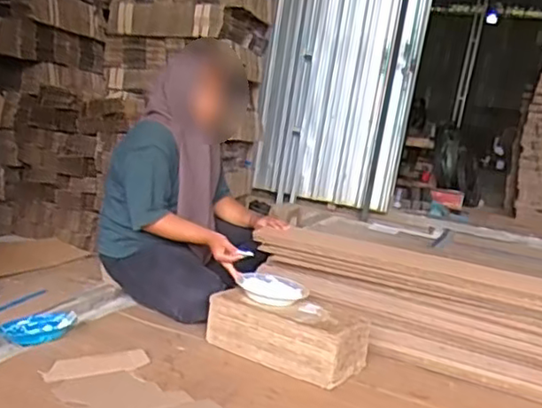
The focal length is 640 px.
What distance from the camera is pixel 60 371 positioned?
4.660ft

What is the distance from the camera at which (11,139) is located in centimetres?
248.8

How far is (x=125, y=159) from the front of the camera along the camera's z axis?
1907 millimetres

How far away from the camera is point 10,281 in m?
1.925

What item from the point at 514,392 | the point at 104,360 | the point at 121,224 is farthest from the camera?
the point at 121,224

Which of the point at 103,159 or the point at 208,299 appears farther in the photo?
the point at 103,159

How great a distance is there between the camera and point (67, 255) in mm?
2303

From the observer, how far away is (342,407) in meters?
1.481

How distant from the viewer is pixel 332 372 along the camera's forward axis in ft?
5.138

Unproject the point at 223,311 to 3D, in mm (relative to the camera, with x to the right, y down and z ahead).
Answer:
(-129, 292, 1701)

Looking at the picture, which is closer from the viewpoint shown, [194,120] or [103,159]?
[194,120]

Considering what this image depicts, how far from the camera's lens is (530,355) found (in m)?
1.673

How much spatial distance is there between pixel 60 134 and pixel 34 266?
589 mm

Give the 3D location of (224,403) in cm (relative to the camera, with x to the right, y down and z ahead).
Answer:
(-10.7, 45.5, 143.0)

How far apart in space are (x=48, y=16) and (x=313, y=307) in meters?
1.661

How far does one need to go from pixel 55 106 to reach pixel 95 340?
114.3 centimetres

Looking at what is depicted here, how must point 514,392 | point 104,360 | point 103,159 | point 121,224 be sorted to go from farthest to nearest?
point 103,159
point 121,224
point 514,392
point 104,360

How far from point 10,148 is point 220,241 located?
1166 millimetres

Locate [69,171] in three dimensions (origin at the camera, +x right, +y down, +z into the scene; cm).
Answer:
(-80.3, -12.8, 248.5)

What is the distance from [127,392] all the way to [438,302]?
34.30 inches

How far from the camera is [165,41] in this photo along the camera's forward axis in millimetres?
2864

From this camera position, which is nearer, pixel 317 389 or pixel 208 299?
pixel 317 389

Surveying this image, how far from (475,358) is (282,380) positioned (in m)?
0.531
